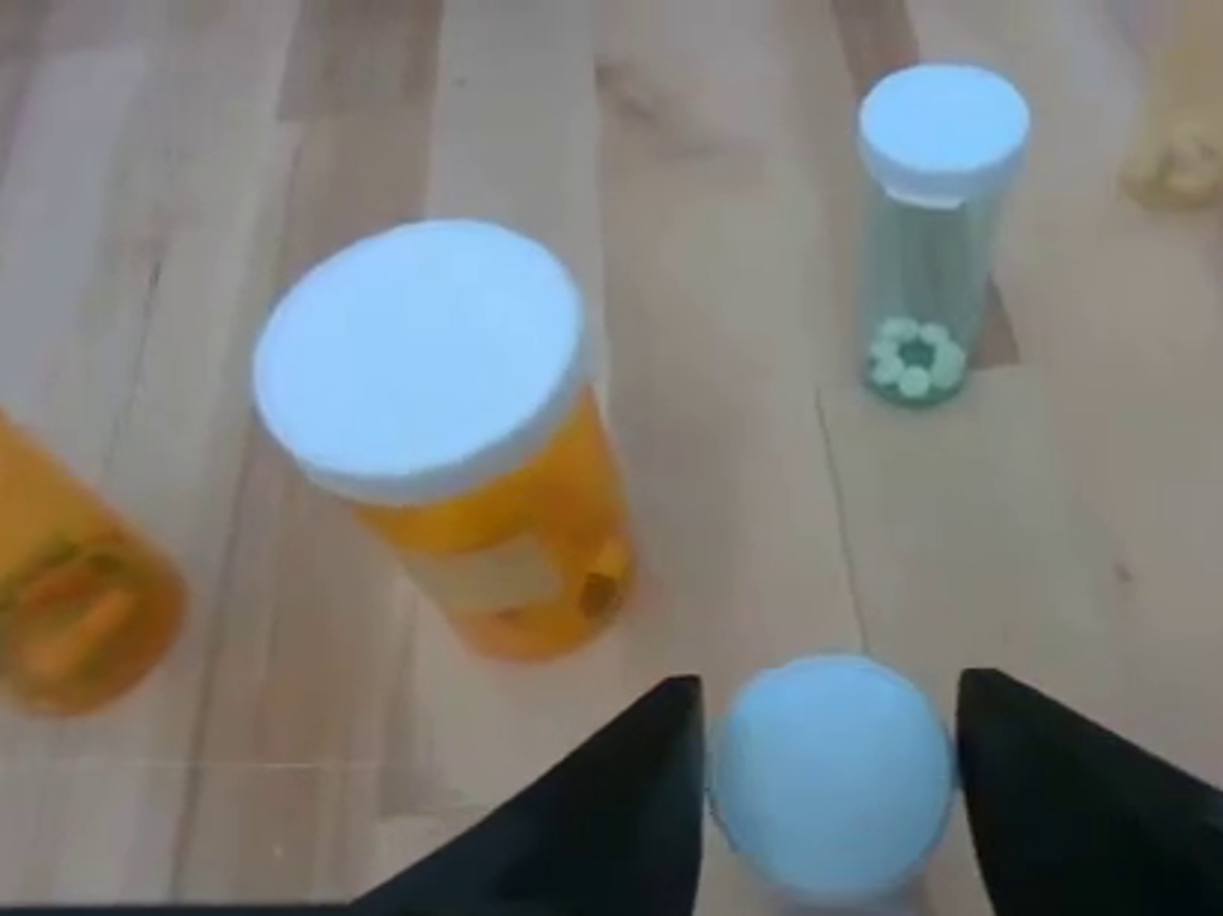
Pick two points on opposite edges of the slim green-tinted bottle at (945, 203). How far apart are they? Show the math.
Actual size ≈ 6.4 cm
Edge pixels: (943, 63), (948, 401)
Size in pixels = √((948 − 943)² + (401 − 63)²) = 338 px
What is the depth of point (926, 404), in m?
0.199
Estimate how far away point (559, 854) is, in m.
0.065
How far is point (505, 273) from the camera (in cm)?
13.4
